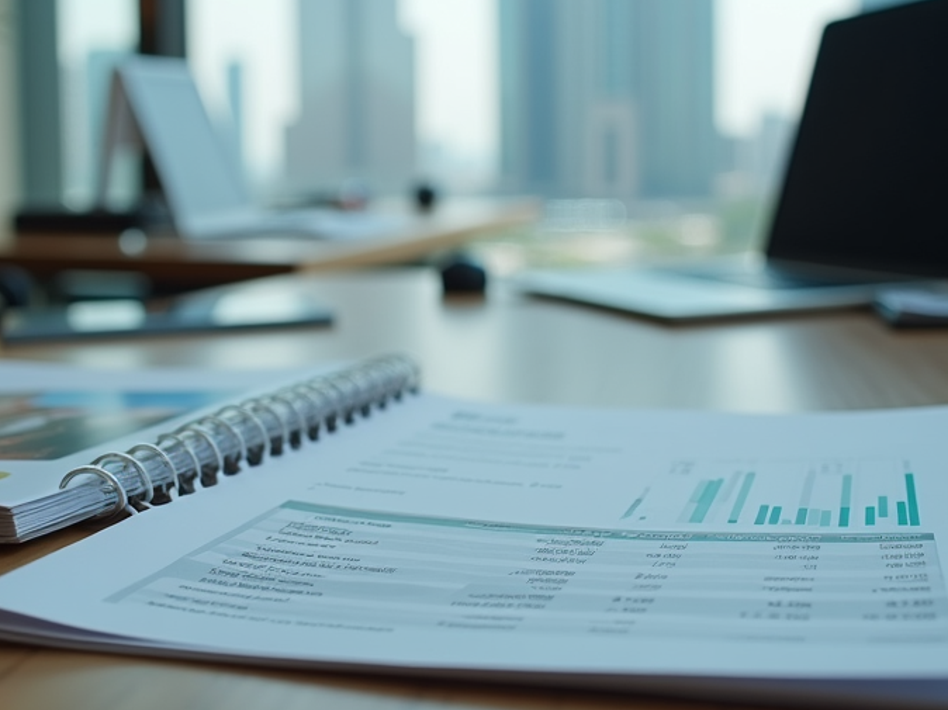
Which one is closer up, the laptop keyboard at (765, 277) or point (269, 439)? point (269, 439)
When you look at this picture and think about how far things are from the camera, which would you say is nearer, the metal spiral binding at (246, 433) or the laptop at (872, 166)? the metal spiral binding
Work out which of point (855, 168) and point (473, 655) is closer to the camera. point (473, 655)
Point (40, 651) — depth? 62.1 cm
